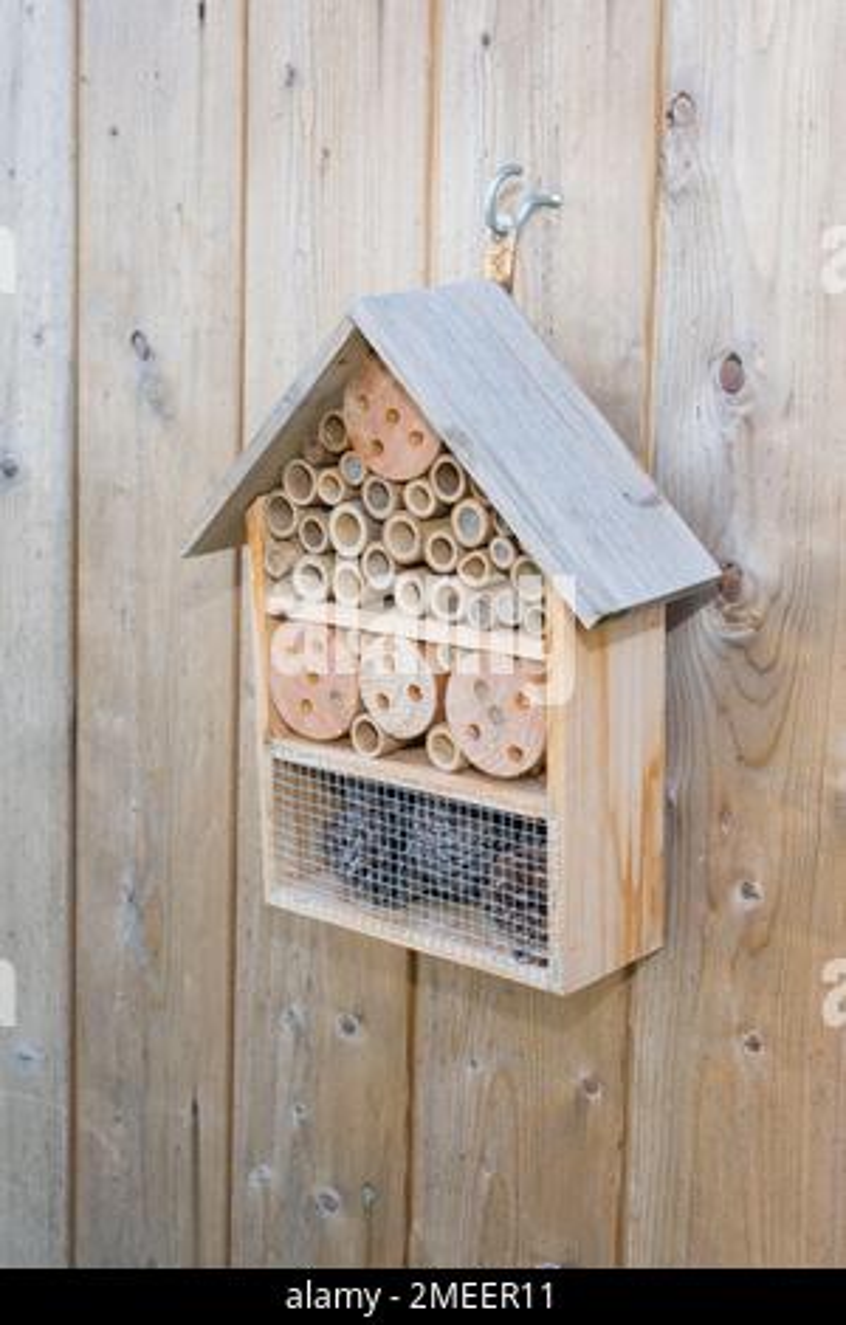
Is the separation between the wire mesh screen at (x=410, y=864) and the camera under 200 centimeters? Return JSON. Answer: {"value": true}
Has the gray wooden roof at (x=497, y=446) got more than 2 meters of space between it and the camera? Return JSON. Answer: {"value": false}
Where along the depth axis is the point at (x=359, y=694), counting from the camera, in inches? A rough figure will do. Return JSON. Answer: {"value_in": 49}
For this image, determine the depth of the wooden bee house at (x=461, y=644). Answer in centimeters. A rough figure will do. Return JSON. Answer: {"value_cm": 119}
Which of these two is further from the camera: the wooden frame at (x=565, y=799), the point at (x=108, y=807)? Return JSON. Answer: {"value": "point at (x=108, y=807)"}
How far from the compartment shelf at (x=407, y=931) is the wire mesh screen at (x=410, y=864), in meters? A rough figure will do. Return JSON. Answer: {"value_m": 0.03}
